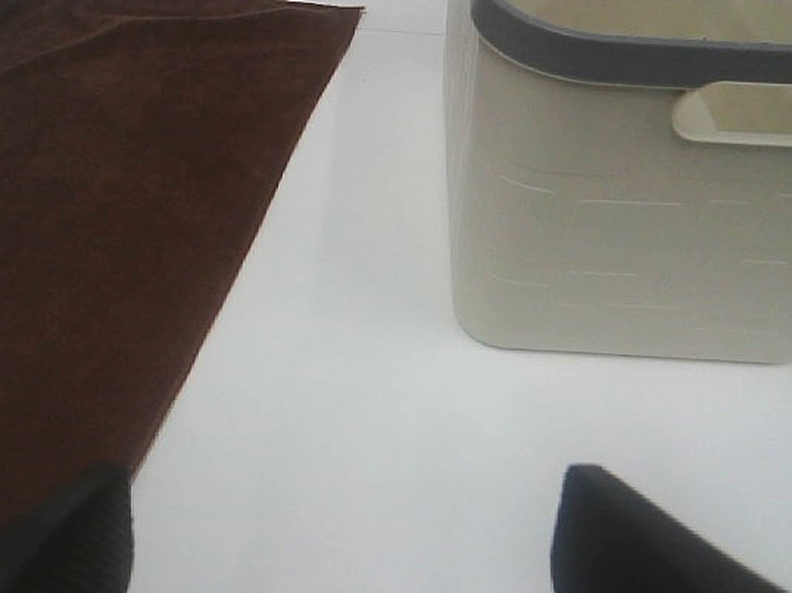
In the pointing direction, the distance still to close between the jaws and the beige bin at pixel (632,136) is 0.205 m.
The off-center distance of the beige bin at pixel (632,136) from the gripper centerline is 0.121 m right.
